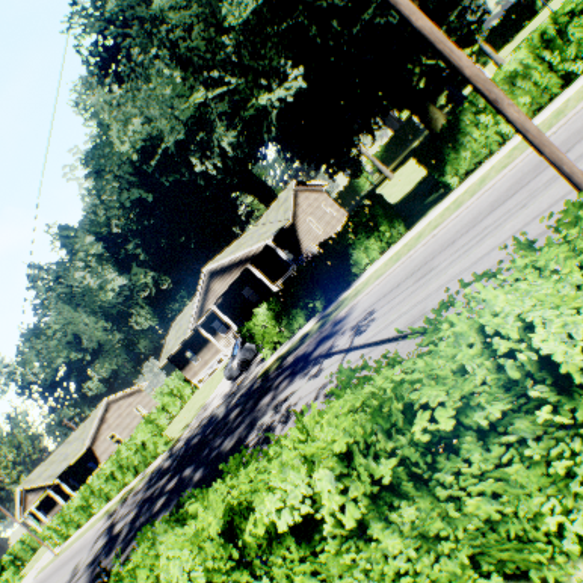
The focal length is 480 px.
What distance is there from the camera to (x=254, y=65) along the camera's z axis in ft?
48.5

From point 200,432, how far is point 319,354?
36.7 ft

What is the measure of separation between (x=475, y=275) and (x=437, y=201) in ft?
58.2

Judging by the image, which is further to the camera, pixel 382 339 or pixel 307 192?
pixel 307 192

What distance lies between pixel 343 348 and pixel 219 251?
185 feet

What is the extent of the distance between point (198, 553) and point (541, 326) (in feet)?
13.5

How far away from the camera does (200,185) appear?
53.5 meters

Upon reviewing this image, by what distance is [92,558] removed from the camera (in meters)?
22.2

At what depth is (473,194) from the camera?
627 inches

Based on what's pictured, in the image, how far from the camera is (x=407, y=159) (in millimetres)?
55733

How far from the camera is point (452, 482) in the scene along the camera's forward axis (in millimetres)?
3456

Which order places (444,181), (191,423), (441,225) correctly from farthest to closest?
1. (191,423)
2. (444,181)
3. (441,225)

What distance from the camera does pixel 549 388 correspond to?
306 centimetres

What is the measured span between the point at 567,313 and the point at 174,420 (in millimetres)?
44434

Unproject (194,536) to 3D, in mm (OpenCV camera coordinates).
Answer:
(-1001, 2507, 4767)

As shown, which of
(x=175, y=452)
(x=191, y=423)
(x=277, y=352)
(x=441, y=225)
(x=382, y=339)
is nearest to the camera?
(x=382, y=339)

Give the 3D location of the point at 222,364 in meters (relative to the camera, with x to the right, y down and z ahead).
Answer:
(-6.76, 7.16, 46.17)

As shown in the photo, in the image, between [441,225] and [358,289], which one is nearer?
[441,225]

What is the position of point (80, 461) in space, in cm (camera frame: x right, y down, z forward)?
(-2301, 1855, 5043)

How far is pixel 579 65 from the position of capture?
16.5 meters

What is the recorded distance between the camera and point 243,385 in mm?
24838

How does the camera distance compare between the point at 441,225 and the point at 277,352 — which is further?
the point at 277,352

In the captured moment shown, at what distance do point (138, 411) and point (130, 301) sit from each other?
2430 centimetres
